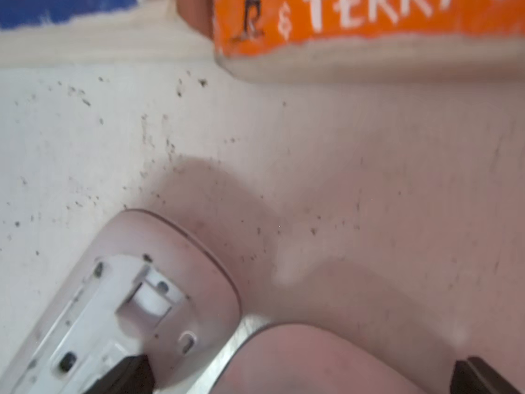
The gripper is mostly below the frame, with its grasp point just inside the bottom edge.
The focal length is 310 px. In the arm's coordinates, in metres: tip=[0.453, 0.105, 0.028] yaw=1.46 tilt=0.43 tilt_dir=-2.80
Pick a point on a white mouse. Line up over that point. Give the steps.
White mouse: pixel (335, 385)
Spot straight below the gripper: (309, 376)
Offset right in the image ≈ 0.009 m
Offset up in the image ≈ 0.002 m
Image right, in the arm's axes = (cos(yaw), sin(yaw)) = (cos(1.46), sin(1.46)) = (0.111, 0.994)
Image up, in the arm's axes = (-sin(yaw), cos(yaw)) = (-0.994, 0.111)
Move = offset right × image right + offset up × image up = 0.009 × (0.111, 0.994) + 0.002 × (-0.994, 0.111) = (-0.001, 0.009) m
Goal = tip + move = (0.453, 0.105) + (-0.001, 0.009) = (0.452, 0.114) m
Length of the move = √((-0.001)² + 0.009²) = 0.009 m
Already lined up (within 0.02 m)? 0.009 < 0.02, so yes
